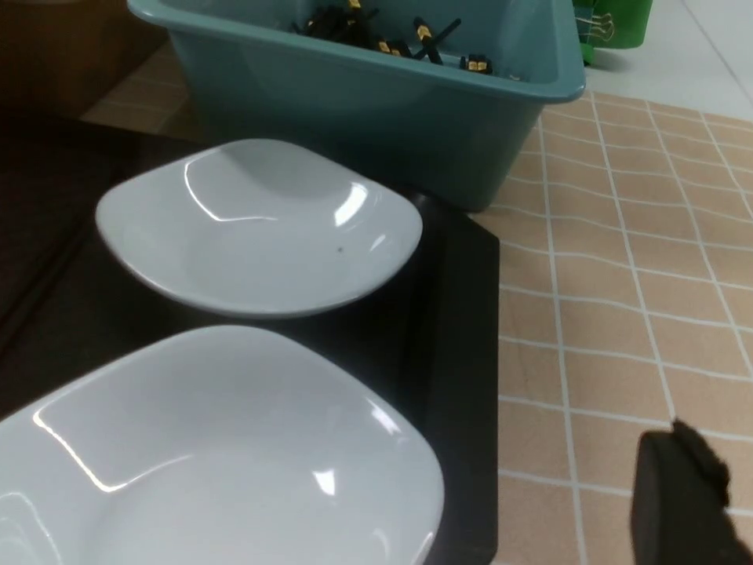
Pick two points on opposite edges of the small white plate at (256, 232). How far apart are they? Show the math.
Real size ≈ 13.7 cm
Opposite edges: (99, 228), (421, 228)
Size in the image = 421 - 99 = 322 px
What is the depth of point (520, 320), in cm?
36.3
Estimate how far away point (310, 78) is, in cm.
34.6
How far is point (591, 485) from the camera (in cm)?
29.0
